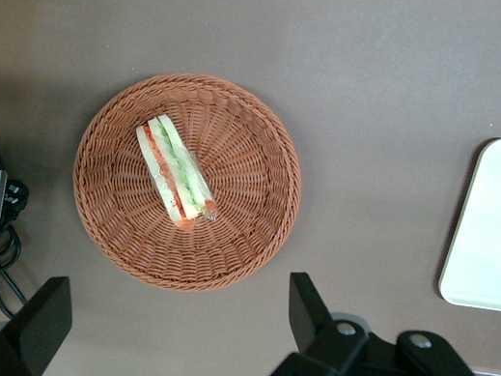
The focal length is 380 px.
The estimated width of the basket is 29 centimetres.
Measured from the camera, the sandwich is 43 centimetres away.
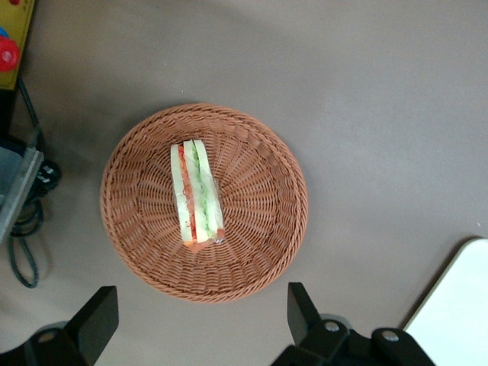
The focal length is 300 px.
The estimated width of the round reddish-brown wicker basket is 29 centimetres.
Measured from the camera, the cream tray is 50 centimetres away.
